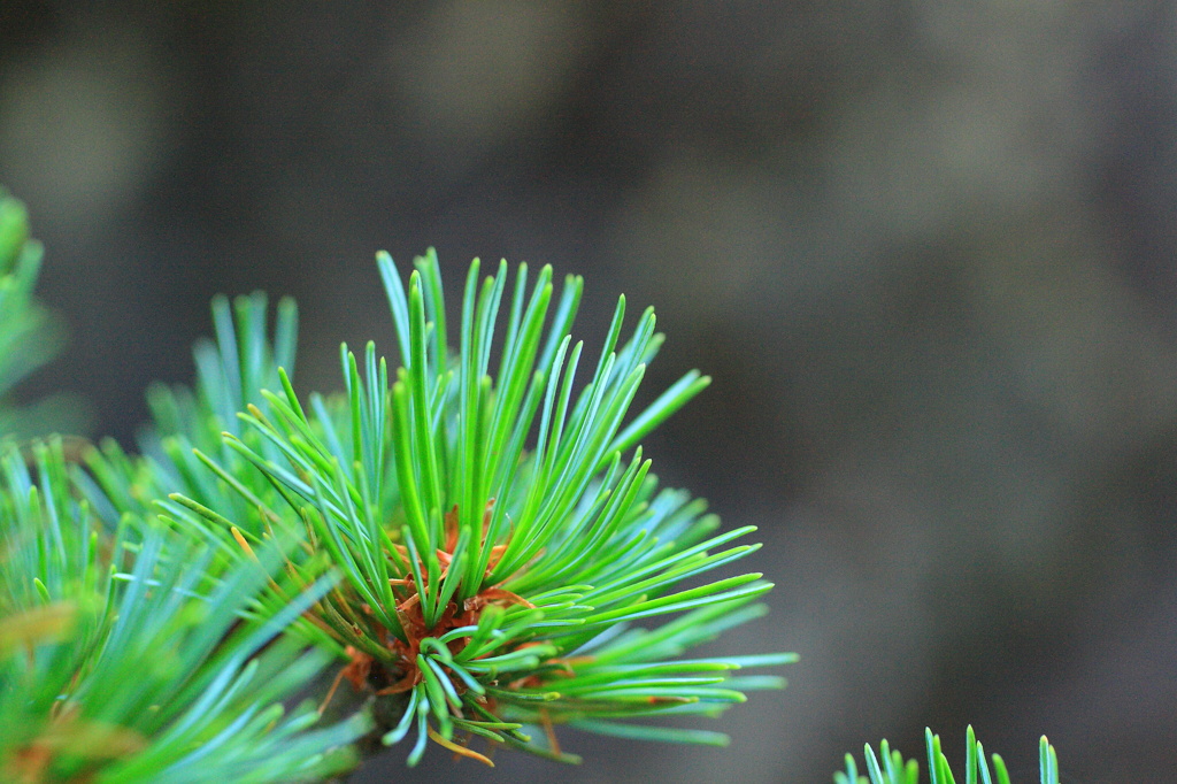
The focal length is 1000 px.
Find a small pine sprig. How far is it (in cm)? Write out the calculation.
Location: (494, 525)
Edges: (222, 346), (739, 699)
Size in pixels = √((739 − 222)² + (699 − 346)²) = 626 px
Real size ≈ 6.5 cm
Distance = focal length × real size / size in pixels = 1000 × 6.5 / 626 = 10.4 cm
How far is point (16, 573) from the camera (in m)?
0.10
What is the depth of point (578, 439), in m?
0.10
